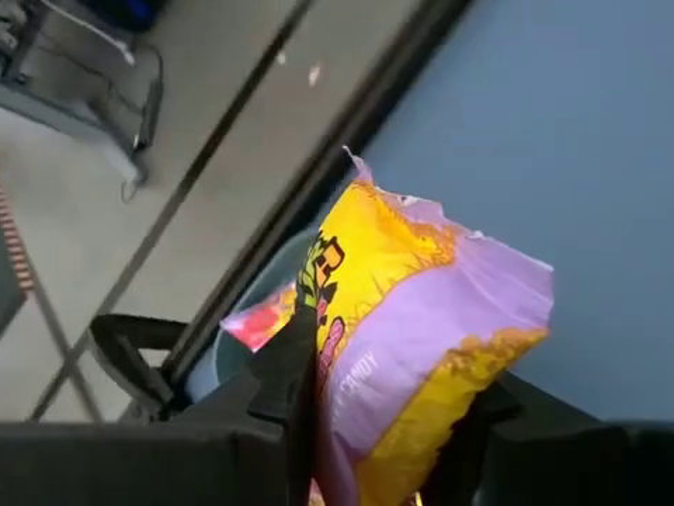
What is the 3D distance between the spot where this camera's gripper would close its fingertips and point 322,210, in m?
0.187

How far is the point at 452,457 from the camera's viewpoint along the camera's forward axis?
7.0 cm

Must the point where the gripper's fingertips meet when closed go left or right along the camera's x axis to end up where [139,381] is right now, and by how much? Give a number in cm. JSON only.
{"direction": "left", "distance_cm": 13.5}

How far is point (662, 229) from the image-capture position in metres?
0.203

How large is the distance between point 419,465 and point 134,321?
0.328m

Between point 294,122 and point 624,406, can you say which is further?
point 294,122

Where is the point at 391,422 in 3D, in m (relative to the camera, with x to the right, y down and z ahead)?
(0.008, 0.026, 0.070)

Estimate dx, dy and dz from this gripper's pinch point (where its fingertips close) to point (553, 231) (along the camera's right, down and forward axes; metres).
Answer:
(0.100, -0.031, 0.113)

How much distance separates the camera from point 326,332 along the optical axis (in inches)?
3.36

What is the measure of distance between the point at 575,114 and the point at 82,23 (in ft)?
7.429

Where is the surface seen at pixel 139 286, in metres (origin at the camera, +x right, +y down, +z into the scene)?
(-0.740, 0.124, 1.661)

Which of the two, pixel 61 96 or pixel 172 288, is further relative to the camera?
pixel 61 96

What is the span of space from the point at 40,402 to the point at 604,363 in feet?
7.180

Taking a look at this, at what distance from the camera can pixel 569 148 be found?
0.748ft

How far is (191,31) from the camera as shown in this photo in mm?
1838

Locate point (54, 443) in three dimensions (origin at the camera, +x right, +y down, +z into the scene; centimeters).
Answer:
(-2.2, 1.5, 3.3)

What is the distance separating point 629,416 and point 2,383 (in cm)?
251.2

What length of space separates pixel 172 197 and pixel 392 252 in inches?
67.78

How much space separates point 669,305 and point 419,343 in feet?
0.586

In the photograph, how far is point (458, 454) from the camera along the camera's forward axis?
0.068 meters

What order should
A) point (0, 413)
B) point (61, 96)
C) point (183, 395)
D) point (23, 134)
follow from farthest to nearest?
point (23, 134), point (61, 96), point (0, 413), point (183, 395)

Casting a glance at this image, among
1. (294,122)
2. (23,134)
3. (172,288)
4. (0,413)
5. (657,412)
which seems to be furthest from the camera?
(23,134)

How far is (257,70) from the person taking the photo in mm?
1594

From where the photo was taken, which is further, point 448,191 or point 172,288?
point 172,288

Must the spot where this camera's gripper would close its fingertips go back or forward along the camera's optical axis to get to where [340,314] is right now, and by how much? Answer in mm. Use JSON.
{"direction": "back", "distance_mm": 25}

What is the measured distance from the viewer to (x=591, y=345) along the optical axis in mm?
205

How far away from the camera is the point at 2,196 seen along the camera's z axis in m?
2.372
